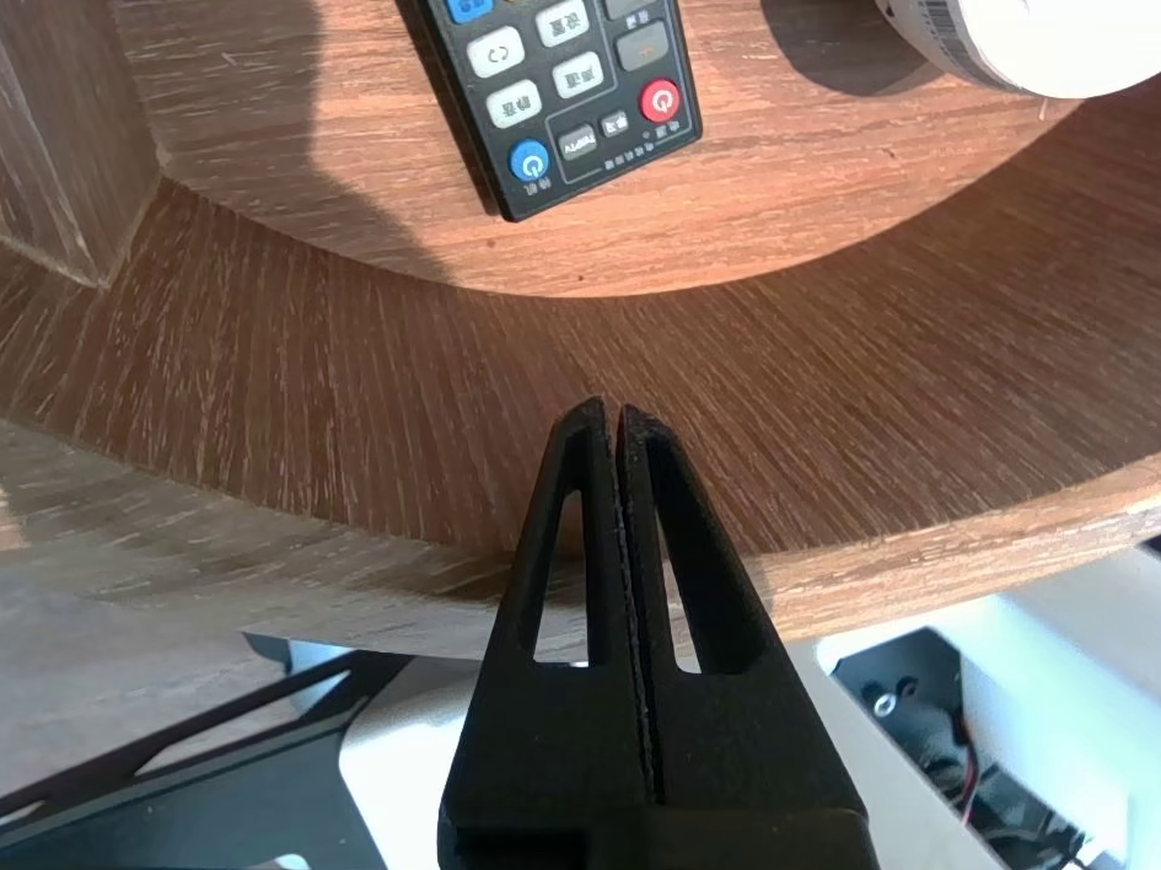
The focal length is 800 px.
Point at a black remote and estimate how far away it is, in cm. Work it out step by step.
Pixel: (564, 69)
Opposite edges: (463, 112), (682, 37)
Span in pixels = √((682 - 463)² + (112 - 37)²) = 231 px
Real span ≈ 4.7 cm
Distance from the camera = focal length × real span / span in pixels = 800 × 4.7 / 231 = 16.3 cm
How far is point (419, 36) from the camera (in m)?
0.163
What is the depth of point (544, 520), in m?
0.108
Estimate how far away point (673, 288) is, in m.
0.210
